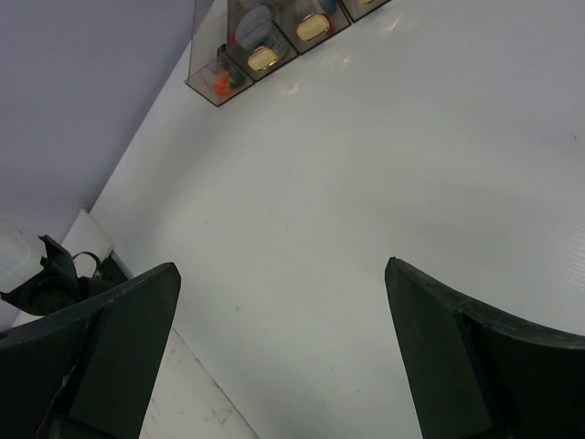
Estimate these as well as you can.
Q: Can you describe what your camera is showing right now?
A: Two dark gripper fingers are held over a mostly empty white table, with clear compartments holding small colourful items at the far edge.
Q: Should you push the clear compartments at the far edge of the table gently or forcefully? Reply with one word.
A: Gently
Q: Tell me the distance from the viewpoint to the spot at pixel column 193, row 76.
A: Estimated at 499 millimeters.
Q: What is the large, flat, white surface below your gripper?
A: A tabletop
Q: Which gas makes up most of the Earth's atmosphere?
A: Nitrogen
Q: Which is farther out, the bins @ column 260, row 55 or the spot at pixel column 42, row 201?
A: The spot at pixel column 42, row 201 is farther.
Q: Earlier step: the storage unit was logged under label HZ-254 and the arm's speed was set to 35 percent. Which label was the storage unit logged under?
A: The storage unit was logged under label HZ-254.
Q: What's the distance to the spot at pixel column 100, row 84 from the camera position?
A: I'd estimate 647 millimeters.
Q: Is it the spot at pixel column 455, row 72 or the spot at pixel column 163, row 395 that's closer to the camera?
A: The spot at pixel column 455, row 72 is in front.
